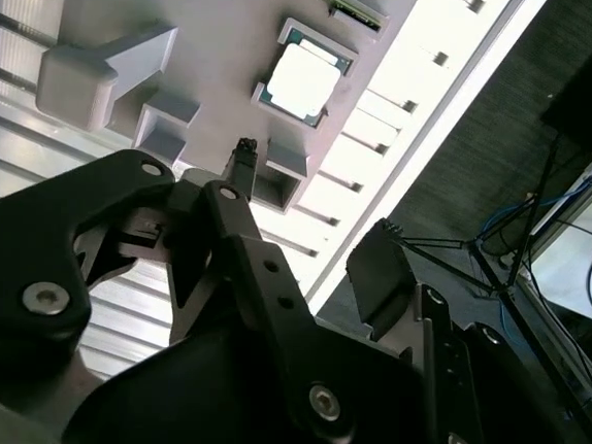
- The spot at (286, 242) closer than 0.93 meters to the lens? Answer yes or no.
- yes
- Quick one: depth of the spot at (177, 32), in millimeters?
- roughly 290 millimeters
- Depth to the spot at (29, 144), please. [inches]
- roughly 13 inches
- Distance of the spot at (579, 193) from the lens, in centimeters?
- roughly 104 centimeters
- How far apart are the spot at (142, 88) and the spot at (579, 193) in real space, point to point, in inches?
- roughly 43 inches
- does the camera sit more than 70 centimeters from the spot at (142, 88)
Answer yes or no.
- no
